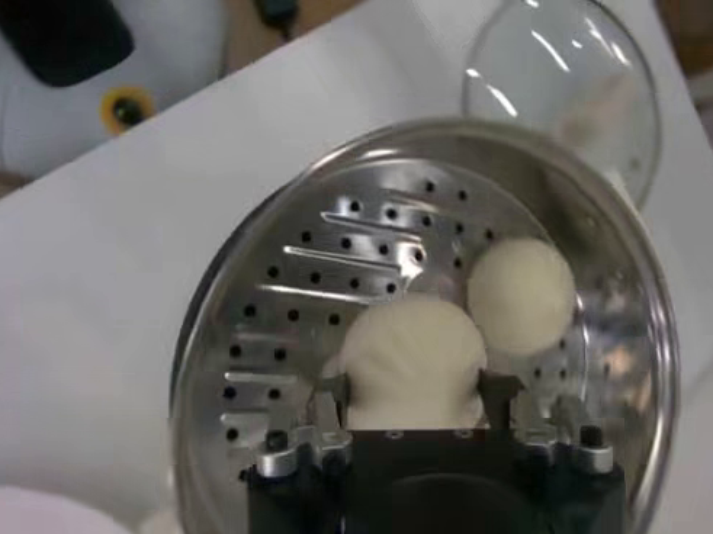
- So how far away from us is point (445, 70) in this picture?
(a) 85 cm (b) 149 cm (c) 48 cm
- (c) 48 cm
- If I drew a straight line from point (707, 177) to point (48, 344), how long would it be?
(a) 76 cm (b) 357 cm (c) 165 cm
- (a) 76 cm
- whether point (658, 232) is farther from the viewer than point (334, 140)
(a) Yes (b) No
- (a) Yes
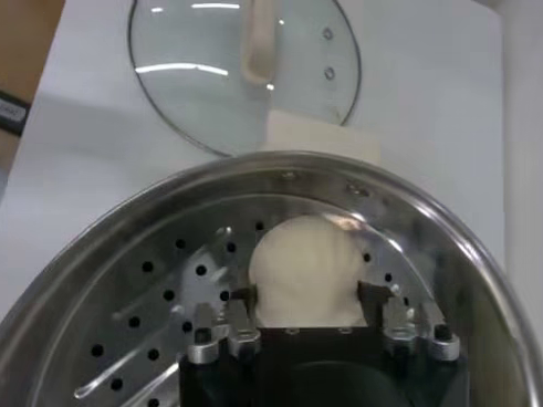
- So how far away from us is point (470, 282) in this picture?
(a) 88 cm (b) 23 cm (c) 45 cm
- (b) 23 cm
- If I drew a straight line from point (380, 22) to point (470, 282), how long would it be?
(a) 112 cm (b) 25 cm (c) 41 cm (d) 68 cm
- (c) 41 cm
- whether point (380, 22) is farther from the viewer than point (168, 315)
(a) Yes (b) No
- (a) Yes
